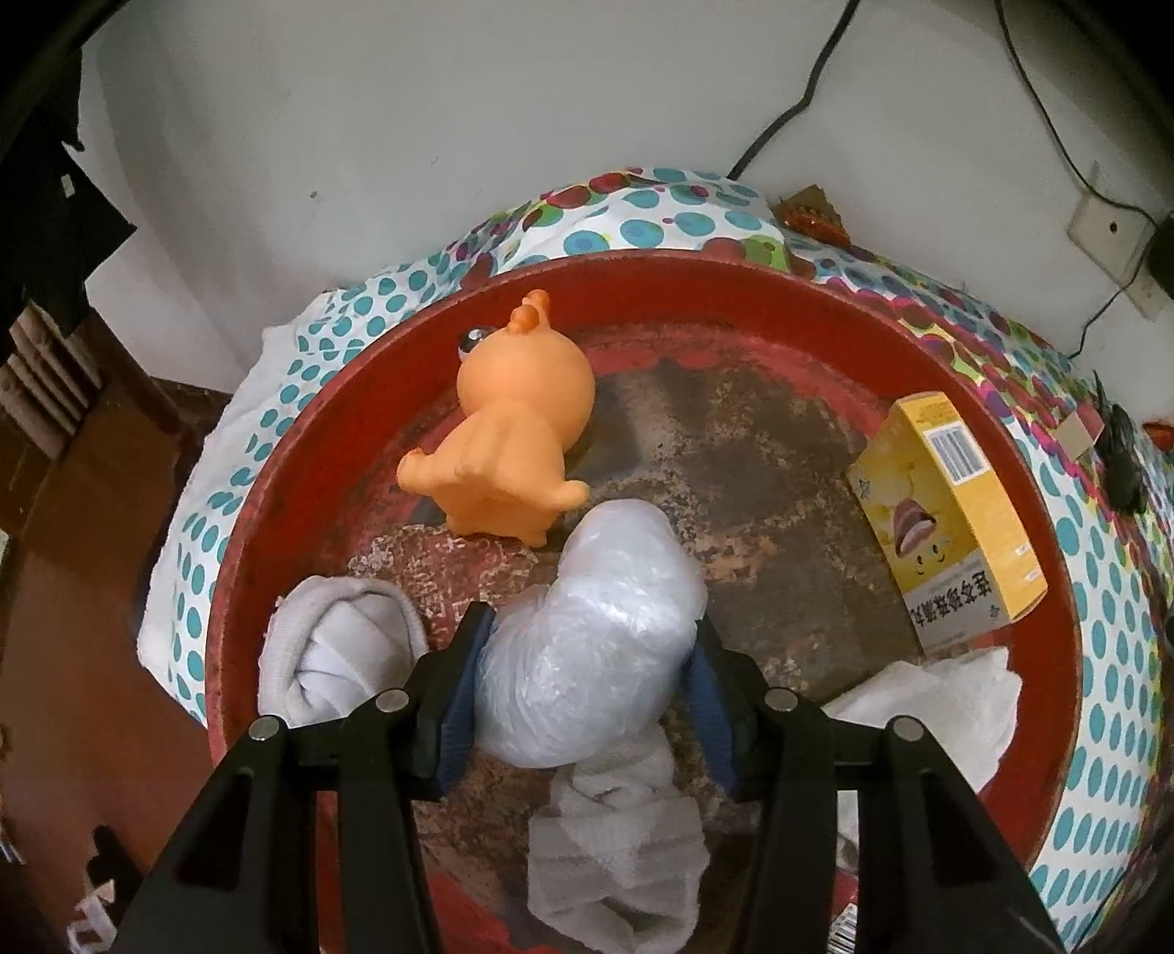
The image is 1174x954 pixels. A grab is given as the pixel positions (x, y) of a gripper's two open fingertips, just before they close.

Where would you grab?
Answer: [[437, 411], [622, 425]]

